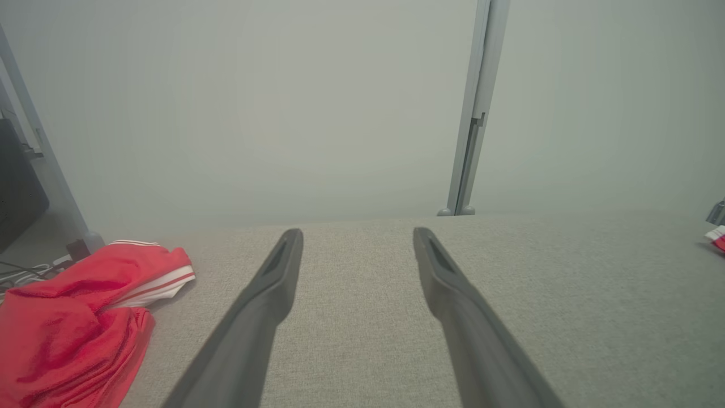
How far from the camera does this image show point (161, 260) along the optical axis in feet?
1.00

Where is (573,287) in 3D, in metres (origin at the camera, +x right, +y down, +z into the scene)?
(0.237, 0.080, 0.308)

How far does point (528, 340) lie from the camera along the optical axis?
24.9 cm

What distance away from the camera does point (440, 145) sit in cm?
71.5

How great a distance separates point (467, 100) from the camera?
0.67 metres

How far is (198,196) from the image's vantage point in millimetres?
692

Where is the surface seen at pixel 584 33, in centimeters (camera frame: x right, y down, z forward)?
(51.9, -42.9, 62.5)

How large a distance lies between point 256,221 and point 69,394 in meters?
0.57

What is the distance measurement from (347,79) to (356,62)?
4.0 cm

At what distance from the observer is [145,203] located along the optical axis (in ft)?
2.23

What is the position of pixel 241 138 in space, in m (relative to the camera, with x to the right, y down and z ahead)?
(-0.283, -0.181, 0.644)

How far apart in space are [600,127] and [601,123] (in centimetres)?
1.0

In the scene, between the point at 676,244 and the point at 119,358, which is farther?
the point at 676,244

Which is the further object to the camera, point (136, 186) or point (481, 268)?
point (136, 186)

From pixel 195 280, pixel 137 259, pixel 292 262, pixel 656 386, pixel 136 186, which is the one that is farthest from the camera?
pixel 136 186

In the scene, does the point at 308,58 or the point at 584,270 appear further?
the point at 308,58

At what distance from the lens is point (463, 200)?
0.81 metres

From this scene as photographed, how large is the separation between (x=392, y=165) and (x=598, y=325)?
0.54 metres

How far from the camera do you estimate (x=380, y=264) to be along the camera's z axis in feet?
1.16

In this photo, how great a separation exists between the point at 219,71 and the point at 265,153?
0.628 feet

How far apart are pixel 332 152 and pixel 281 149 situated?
12.3cm

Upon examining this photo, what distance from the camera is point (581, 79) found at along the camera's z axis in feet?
2.21

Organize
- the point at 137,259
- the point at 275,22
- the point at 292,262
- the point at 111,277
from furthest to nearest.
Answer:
the point at 275,22 > the point at 137,259 > the point at 111,277 > the point at 292,262
